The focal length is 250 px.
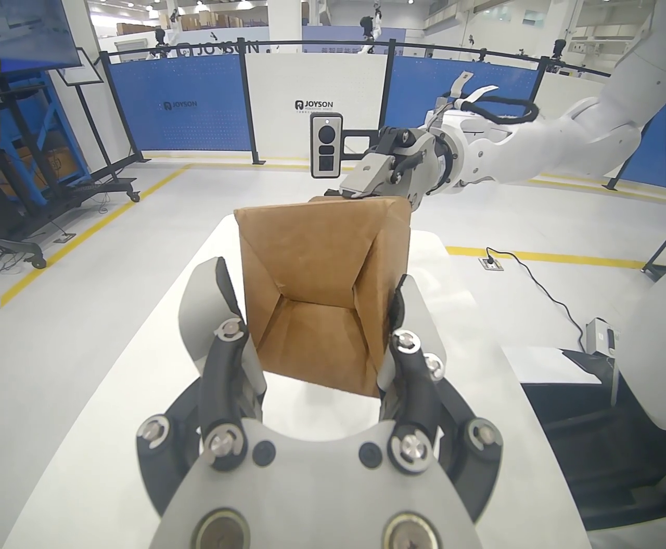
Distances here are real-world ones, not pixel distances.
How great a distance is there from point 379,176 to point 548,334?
4.937 ft

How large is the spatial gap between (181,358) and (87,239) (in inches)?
79.75

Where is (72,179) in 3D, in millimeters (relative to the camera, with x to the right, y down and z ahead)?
(-2352, -951, 2212)

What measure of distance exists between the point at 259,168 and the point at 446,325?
2.91 m

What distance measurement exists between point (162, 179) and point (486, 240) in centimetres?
309.4

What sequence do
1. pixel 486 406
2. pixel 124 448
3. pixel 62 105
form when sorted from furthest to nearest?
1. pixel 62 105
2. pixel 486 406
3. pixel 124 448

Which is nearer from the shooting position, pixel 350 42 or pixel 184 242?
pixel 184 242

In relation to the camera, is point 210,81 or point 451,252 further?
point 210,81

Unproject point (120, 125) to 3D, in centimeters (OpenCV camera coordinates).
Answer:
(-231.9, -180.6, 275.6)

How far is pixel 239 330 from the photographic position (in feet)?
0.30

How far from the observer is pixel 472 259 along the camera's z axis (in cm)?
162.8

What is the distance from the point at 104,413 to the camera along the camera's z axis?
0.961 feet

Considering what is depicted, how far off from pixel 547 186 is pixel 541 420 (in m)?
3.18

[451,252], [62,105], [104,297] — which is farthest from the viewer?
[62,105]

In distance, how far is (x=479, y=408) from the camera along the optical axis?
0.33 metres

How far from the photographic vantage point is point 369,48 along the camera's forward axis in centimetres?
224.1

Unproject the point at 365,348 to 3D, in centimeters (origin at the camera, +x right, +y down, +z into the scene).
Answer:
(2.2, 3.2, 11.4)

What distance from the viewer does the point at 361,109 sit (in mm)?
2530

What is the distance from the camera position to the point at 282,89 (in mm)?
2461

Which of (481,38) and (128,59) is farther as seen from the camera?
(481,38)

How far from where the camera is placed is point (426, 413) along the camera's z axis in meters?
0.07

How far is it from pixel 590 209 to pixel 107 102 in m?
5.14

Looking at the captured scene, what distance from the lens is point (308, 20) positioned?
337.6cm
